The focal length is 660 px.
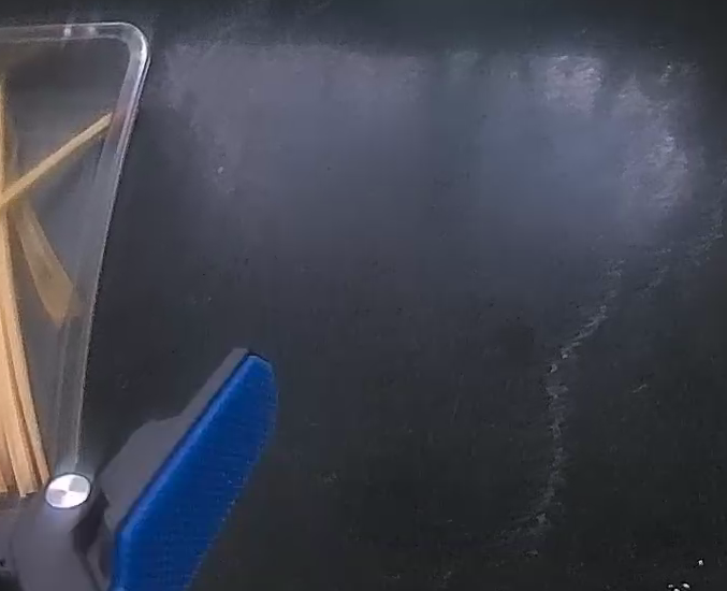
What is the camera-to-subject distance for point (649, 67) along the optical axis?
34.8 cm

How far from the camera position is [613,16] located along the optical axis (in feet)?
1.184

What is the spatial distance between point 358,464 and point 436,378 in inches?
2.17

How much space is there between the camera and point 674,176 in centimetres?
32.7

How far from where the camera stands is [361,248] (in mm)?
330

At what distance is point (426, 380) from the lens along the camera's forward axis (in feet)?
1.013

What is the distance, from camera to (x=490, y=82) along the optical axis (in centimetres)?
35.2

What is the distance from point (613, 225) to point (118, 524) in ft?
0.973

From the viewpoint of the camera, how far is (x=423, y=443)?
30.1 centimetres

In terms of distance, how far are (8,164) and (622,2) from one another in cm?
39.3

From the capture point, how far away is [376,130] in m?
0.348

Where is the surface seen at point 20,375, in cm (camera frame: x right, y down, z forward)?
(-18.2, 4.9, 31.4)

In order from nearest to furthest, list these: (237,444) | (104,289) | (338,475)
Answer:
(237,444) < (338,475) < (104,289)

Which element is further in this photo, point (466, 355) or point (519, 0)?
point (519, 0)

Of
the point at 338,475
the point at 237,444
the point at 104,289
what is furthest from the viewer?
the point at 104,289

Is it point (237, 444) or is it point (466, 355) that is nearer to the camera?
point (237, 444)

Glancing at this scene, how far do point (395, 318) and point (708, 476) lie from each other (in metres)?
0.170

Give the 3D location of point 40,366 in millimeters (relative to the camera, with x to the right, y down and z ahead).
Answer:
(-174, 44, 323)

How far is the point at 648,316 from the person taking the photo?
307 millimetres

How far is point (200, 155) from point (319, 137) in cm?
6.8

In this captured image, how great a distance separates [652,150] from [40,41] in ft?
1.179

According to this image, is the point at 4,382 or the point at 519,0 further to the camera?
the point at 519,0

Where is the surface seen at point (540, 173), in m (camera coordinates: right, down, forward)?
(0.092, -0.064, 0.334)
